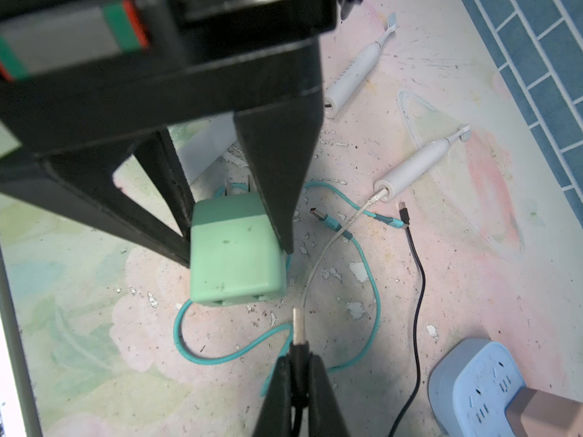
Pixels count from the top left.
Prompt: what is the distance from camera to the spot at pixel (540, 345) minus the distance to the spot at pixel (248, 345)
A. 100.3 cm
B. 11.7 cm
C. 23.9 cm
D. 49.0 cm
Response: B.

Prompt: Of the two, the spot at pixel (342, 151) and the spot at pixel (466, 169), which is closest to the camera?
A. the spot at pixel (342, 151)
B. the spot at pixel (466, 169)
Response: A.

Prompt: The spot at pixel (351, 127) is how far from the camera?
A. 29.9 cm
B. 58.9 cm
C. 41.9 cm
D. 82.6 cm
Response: A.

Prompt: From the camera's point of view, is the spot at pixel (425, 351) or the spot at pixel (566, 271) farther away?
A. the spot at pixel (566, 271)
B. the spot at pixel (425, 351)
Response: A.

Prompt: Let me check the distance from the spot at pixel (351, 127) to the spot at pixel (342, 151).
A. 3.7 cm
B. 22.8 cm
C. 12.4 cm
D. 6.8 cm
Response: A.

